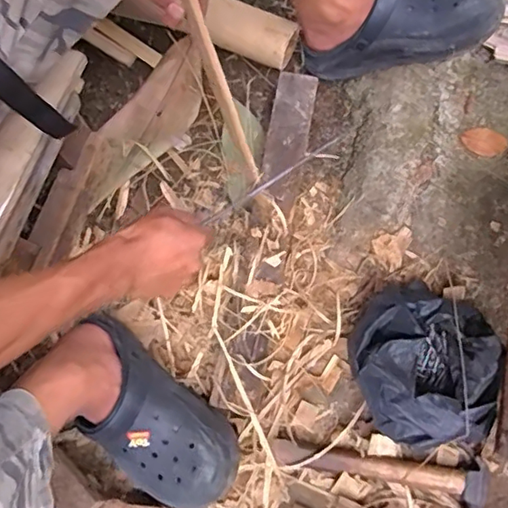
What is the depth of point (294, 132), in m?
0.73
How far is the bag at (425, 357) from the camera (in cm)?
61.2
